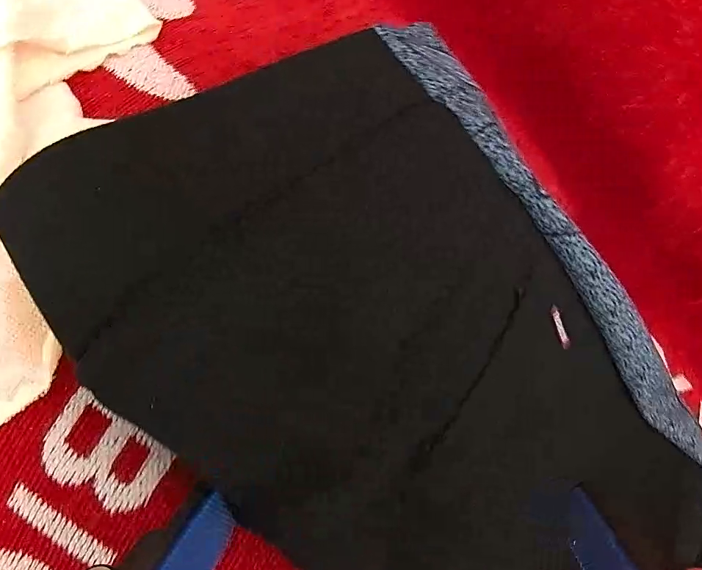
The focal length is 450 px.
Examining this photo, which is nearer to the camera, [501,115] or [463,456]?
[463,456]

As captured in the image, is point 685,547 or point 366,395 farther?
point 685,547

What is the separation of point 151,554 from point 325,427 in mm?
58

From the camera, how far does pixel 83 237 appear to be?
0.099 m

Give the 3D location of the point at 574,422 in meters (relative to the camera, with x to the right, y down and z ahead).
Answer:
(0.098, 0.059, 0.174)

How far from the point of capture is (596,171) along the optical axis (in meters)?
0.249

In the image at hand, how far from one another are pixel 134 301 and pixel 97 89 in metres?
0.093

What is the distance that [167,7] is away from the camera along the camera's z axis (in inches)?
6.44

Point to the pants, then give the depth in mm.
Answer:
[335, 327], 127 mm

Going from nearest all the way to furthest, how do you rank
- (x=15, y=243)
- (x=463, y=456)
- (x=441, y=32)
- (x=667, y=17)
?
(x=15, y=243), (x=463, y=456), (x=667, y=17), (x=441, y=32)

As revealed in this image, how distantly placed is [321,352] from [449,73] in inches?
5.08

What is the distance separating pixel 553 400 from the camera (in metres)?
0.170

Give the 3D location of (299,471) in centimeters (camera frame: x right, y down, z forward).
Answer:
(-1.4, 4.8, 11.1)

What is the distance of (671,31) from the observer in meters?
0.166

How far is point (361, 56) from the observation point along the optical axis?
6.25 inches

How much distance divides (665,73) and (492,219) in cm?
14.8

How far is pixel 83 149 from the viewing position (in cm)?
10.2

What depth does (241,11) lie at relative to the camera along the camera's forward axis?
0.184 m
